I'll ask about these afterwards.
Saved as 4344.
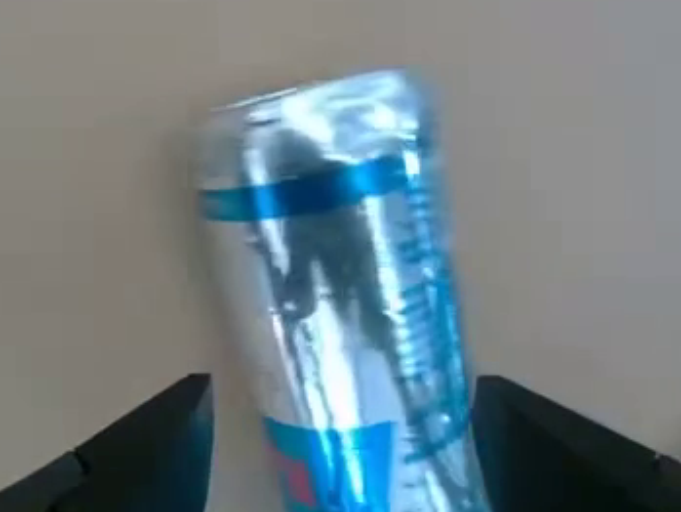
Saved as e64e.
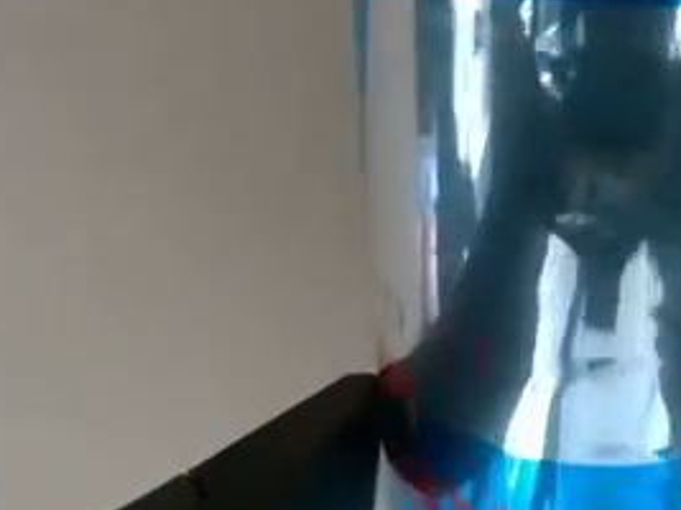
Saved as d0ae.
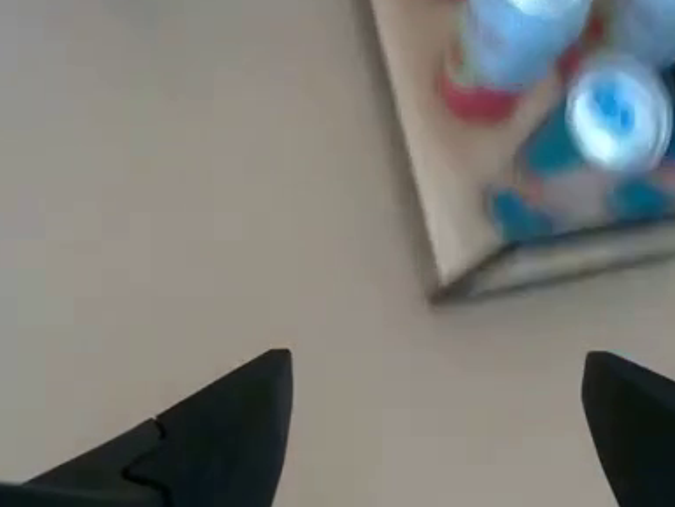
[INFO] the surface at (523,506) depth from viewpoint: 38 centimeters
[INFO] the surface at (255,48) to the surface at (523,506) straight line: 39 centimeters
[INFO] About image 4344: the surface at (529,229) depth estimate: 19 centimeters
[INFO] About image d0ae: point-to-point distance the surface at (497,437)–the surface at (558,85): 26 centimeters
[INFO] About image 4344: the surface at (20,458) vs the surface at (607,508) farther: the surface at (20,458)
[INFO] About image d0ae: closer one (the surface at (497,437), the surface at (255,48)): the surface at (497,437)
